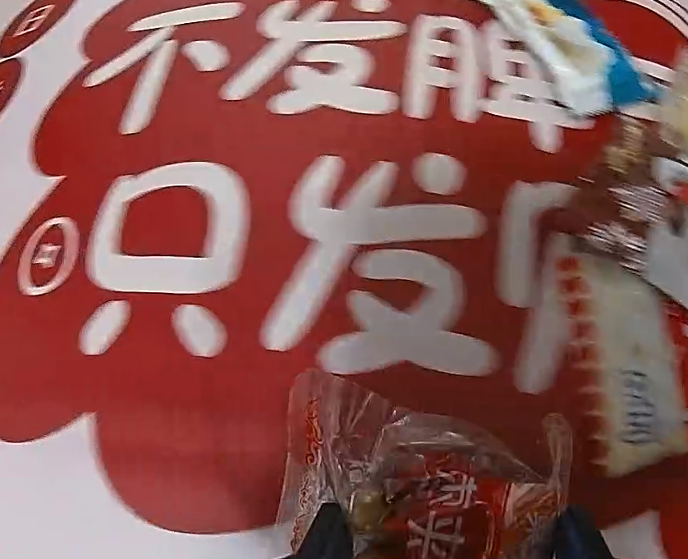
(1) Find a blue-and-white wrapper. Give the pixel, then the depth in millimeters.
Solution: (574, 40), 170 millimeters
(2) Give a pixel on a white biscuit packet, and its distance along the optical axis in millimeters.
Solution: (623, 360), 126 millimeters
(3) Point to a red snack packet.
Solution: (442, 537)
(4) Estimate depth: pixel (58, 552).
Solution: 123 millimeters.
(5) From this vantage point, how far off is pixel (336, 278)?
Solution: 151 millimeters.
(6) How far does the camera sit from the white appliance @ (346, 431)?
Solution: I'd need a view that shows the white appliance, and this one doesn't.
